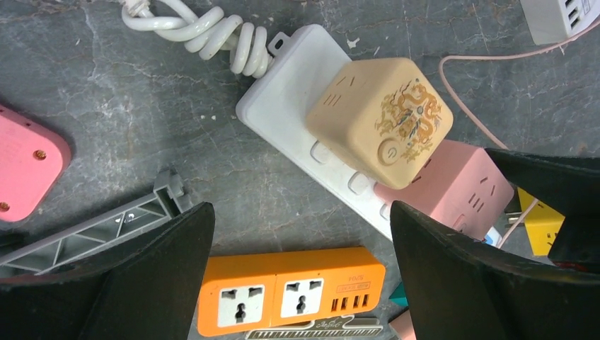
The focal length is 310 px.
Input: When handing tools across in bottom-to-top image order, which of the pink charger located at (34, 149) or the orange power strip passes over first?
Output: The orange power strip.
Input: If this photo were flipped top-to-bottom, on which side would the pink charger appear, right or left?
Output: Left.
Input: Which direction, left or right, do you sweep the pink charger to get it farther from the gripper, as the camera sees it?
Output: Left.
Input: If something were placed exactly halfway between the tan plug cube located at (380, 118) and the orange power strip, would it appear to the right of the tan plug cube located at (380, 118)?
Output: No.
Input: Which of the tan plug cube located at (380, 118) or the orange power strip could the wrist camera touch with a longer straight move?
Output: The orange power strip.
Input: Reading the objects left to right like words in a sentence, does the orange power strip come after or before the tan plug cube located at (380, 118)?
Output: Before.
